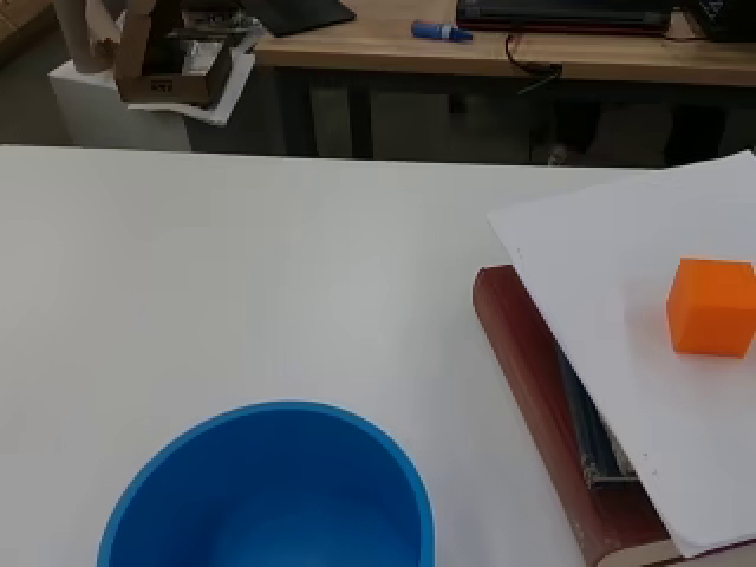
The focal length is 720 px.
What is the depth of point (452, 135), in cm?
233.5
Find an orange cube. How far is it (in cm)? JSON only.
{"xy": [712, 308], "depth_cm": 40.7}
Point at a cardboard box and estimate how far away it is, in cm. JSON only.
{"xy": [166, 60], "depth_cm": 160.8}
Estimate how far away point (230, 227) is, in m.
0.705
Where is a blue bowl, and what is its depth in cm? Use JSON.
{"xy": [265, 490], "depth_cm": 46.1}
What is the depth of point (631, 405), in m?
0.405
